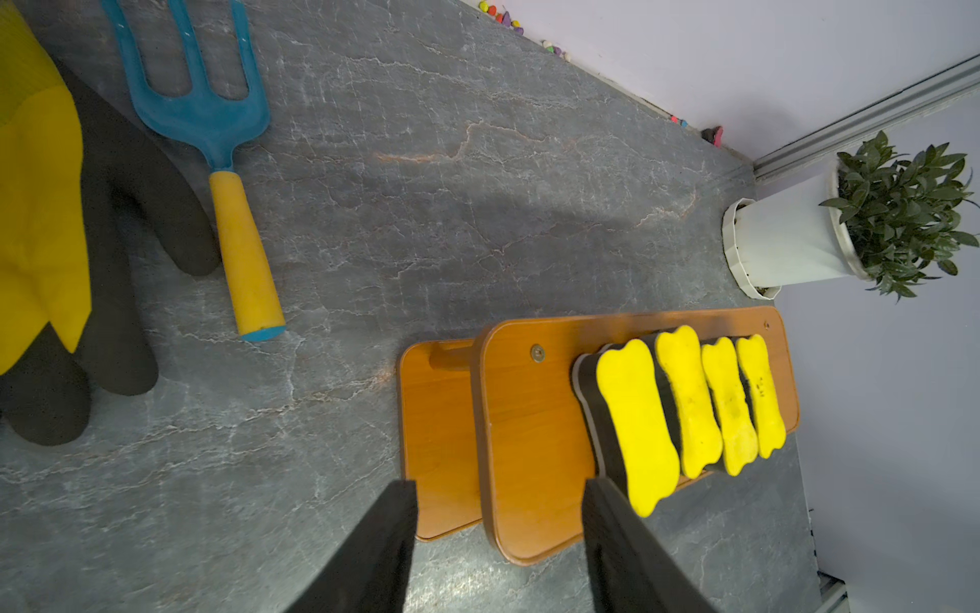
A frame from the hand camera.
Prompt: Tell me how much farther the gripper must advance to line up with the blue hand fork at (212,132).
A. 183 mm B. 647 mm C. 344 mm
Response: A

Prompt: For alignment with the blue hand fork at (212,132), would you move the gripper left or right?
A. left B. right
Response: A

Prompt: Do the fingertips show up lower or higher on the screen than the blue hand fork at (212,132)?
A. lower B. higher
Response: A

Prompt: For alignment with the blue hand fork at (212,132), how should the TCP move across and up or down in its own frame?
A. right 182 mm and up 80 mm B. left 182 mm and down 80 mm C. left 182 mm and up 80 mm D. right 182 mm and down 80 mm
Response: C

